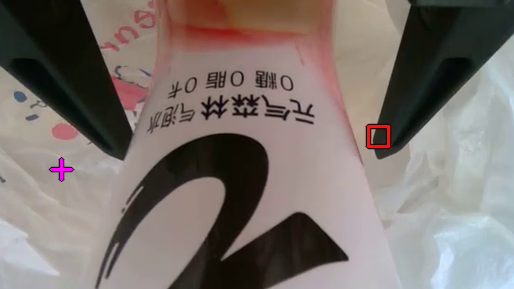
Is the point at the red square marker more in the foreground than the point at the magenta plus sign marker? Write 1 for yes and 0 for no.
1
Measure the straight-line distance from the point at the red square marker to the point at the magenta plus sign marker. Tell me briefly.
approx 201 millimetres
